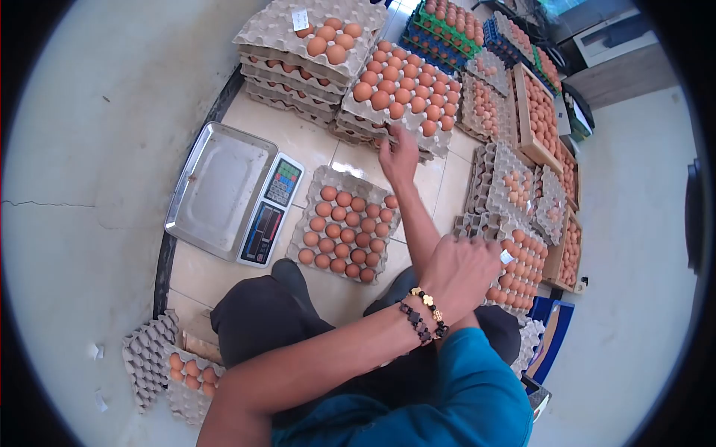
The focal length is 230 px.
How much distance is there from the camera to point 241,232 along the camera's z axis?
52.6cm

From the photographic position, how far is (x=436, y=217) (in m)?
0.803

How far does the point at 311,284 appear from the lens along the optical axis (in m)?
0.643

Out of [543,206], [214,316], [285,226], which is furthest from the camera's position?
[543,206]

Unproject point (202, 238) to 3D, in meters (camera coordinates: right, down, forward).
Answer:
(-0.386, 0.056, 0.493)

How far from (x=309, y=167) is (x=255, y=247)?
0.287m

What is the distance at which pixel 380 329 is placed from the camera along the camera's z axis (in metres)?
0.195

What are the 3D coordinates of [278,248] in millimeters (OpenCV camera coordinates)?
(-219, 94, 644)

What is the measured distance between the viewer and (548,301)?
2.497 feet

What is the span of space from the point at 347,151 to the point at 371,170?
0.330 ft

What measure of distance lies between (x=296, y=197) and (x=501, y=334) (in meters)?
0.619

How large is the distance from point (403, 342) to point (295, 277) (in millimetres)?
468

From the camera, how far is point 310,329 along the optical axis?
25.8cm

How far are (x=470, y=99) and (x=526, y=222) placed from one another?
22.13 inches

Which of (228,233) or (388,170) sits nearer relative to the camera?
(388,170)

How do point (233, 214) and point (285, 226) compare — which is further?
point (285, 226)

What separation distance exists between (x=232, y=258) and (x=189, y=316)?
0.332m

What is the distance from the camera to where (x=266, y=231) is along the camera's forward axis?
60.1cm

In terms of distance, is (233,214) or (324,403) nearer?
(324,403)

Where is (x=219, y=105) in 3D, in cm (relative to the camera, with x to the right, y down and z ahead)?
(-40.6, -33.7, 55.1)

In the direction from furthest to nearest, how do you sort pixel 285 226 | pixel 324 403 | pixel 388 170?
1. pixel 285 226
2. pixel 388 170
3. pixel 324 403

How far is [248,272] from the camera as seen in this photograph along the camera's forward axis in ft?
2.005

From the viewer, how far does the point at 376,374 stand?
456mm
